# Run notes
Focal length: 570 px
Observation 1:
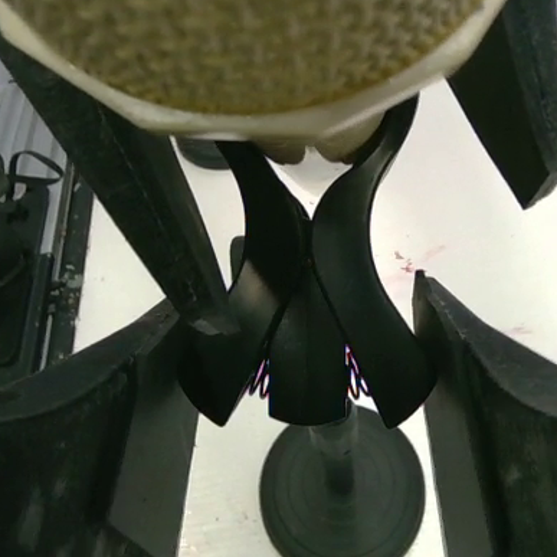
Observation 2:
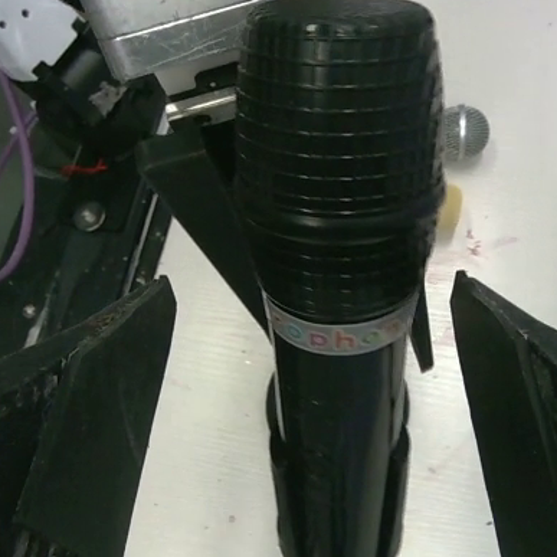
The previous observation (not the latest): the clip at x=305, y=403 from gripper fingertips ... 0.030 m.
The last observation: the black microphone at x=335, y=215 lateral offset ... Right 0.006 m.
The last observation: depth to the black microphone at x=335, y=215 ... 0.114 m.
